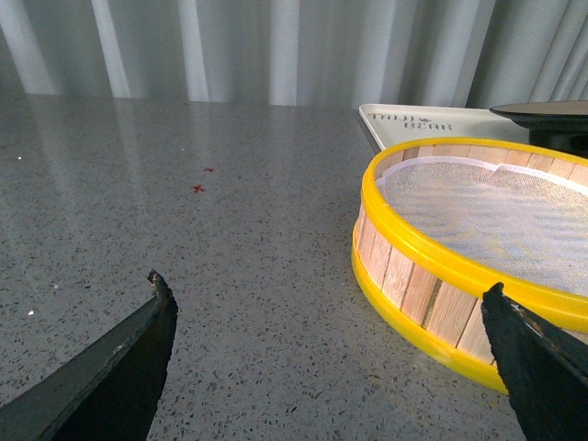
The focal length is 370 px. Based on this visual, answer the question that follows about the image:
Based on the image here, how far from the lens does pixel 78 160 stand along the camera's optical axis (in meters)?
0.415

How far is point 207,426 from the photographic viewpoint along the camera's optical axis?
168 millimetres

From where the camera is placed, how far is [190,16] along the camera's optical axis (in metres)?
0.571

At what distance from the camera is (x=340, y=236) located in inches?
12.04

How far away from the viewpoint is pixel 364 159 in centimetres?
45.4

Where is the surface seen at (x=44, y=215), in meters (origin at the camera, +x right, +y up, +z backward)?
(-0.215, 0.009, -0.314)

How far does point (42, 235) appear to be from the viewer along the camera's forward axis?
0.949 feet

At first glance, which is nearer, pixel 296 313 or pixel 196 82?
pixel 296 313

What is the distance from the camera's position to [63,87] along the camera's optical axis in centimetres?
65.3

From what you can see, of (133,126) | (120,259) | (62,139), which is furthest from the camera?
(133,126)

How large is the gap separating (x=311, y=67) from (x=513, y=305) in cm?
61.1

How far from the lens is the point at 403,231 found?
7.86 inches

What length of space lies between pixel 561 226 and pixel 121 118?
1.855 feet

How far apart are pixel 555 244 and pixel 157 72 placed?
0.637m

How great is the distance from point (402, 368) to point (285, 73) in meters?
0.547

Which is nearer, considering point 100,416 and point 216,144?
point 100,416

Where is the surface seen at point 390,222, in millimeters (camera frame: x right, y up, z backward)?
(55, 2, -208)

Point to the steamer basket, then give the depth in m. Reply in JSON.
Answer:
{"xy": [459, 276], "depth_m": 0.176}
